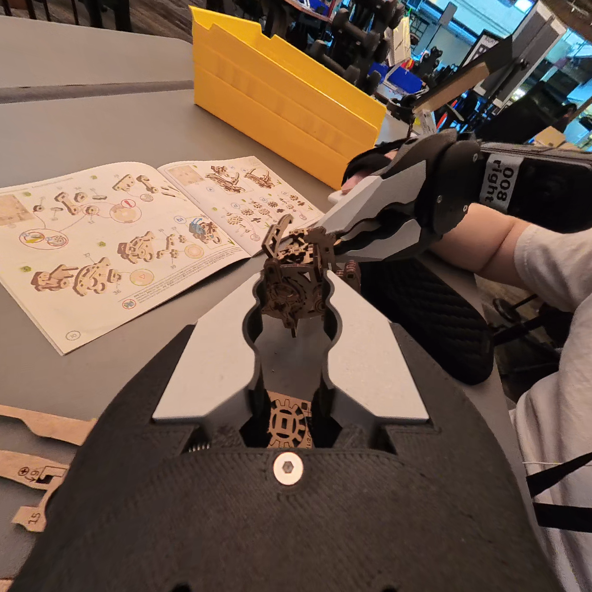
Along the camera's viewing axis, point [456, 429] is 6.0 cm out.
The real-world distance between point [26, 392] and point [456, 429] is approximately 18.4 cm.
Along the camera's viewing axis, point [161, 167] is 26.1 cm out.
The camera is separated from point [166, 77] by 40.2 cm.
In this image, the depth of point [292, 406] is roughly 16.8 cm.
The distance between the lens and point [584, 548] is 17.9 cm.
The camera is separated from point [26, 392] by 12.3 cm.
